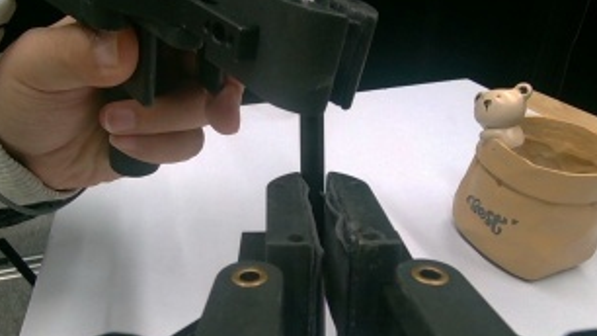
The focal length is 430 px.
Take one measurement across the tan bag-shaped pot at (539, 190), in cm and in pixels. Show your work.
Actual span ≈ 10.1 cm
Edges: (504, 267), (571, 124)
Span in the image = √((571 - 504)² + (267 - 124)²) = 158 px
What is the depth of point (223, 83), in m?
0.16
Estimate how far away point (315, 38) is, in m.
0.09
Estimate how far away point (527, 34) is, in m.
1.21
